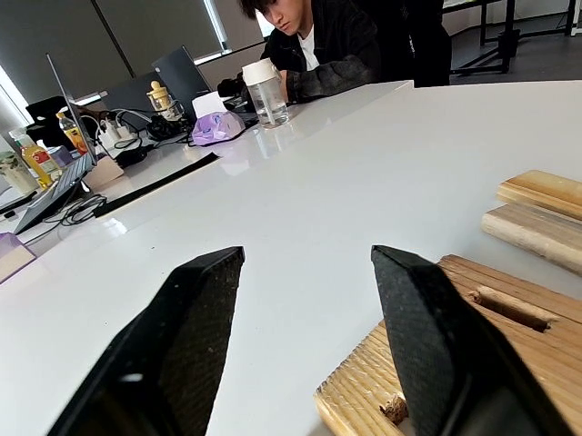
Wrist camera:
- How much further away from here is the surface at (316, 294) than the surface at (397, 306), in millimetres? Answer in a sentence.
- It's 159 mm deeper.
- Identify whichever of the surface at (471, 233) and the surface at (210, 341) lies farther from the camera. Answer in a sentence.
- I think the surface at (471, 233).
- Need to know if the surface at (358, 50) is further from the camera than the surface at (497, 231). Return a boolean.
- True
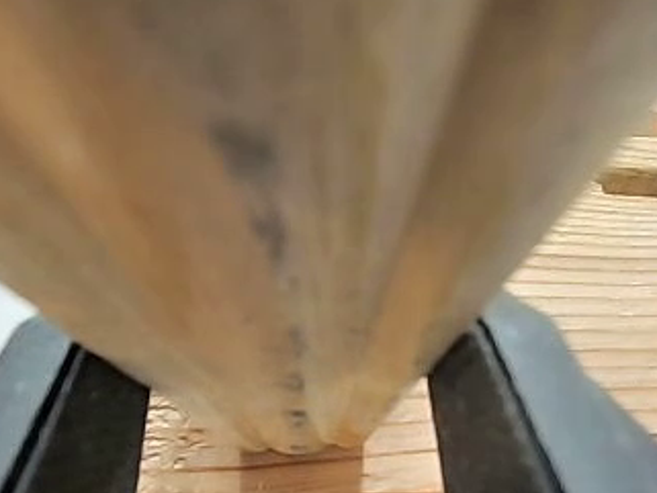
- How much further away from here is the surface at (314, 375) than the leg at (263, 31), in millimetres? Answer in a sentence.
- It's 36 mm deeper.
- Identify whichever of the surface at (33, 318) and the surface at (27, 62) lies farther from the camera. Answer in a sentence.
- I think the surface at (33, 318).
- Need to know if the surface at (361, 453) is further from the camera than the surface at (543, 428). Return a boolean.
- True
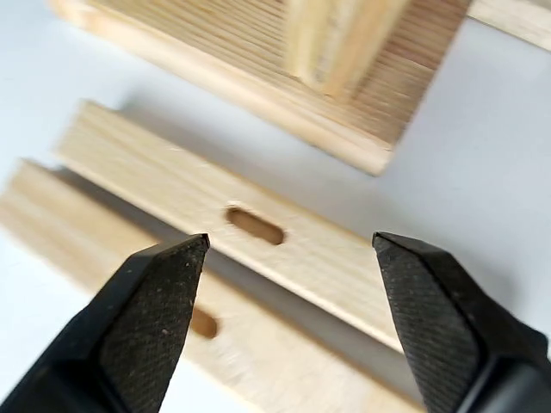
- How much further away from here is the surface at (261, 118) than the surface at (376, 335), in millimetres? Answer in a sentence.
- It's 50 mm deeper.
- Identify whichever of the surface at (400, 219) and the surface at (409, 255) lies farther from the camera. Answer in a sentence.
- I think the surface at (400, 219).
